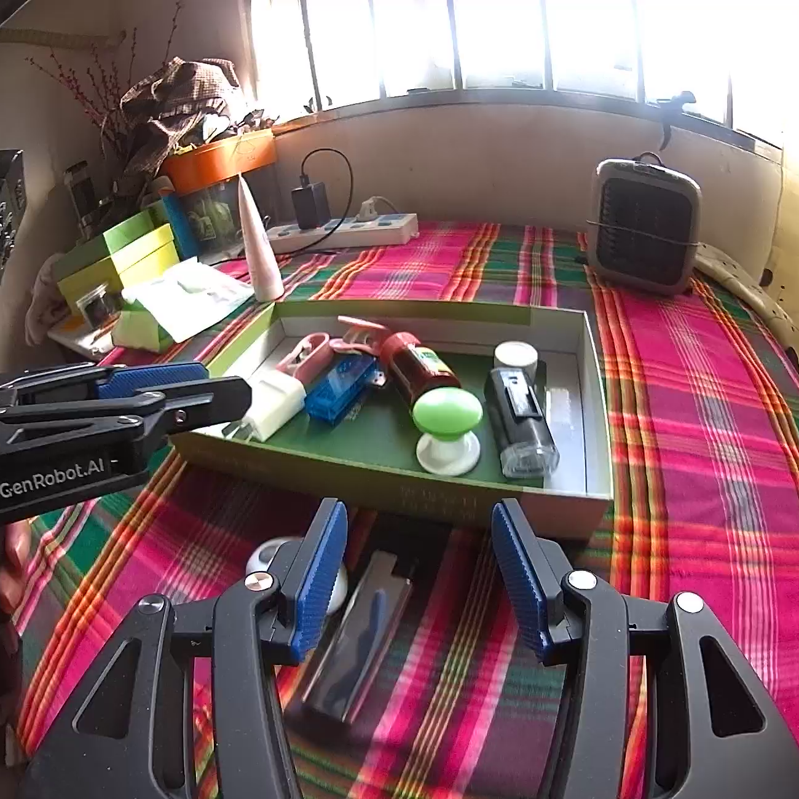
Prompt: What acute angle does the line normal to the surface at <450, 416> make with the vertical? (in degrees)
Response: 4°

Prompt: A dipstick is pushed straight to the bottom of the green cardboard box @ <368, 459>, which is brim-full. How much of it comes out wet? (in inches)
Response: 1.3 inches

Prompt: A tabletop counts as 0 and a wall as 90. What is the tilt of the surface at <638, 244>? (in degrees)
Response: 85°

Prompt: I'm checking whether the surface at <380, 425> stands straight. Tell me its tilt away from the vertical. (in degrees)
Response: 88°

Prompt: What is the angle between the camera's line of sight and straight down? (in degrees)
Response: 49°

